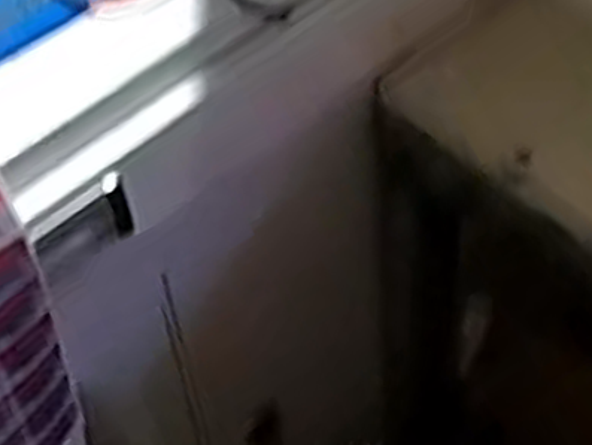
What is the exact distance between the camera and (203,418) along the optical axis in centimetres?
75.1

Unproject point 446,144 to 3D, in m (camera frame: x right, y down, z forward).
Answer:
(0.087, -0.045, 0.651)

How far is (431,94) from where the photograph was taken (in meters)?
0.646

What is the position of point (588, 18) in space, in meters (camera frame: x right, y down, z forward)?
(0.172, -0.120, 0.662)

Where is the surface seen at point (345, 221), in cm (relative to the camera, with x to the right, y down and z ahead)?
(3.3, -0.1, 75.5)

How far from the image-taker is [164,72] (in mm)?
535

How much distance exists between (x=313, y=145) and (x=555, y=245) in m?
0.155

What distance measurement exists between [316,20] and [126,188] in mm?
176

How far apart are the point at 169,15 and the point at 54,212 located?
11.1 centimetres

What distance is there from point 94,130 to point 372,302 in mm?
359

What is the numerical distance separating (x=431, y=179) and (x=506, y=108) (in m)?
0.082

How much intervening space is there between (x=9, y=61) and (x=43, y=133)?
4.9 cm

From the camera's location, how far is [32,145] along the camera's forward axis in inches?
19.69

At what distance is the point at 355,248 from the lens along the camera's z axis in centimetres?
78.0

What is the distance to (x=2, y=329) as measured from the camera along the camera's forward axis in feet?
1.697

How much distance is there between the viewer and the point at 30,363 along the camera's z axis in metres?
0.544

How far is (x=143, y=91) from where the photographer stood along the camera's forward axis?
0.532 metres

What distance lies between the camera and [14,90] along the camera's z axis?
0.517 metres
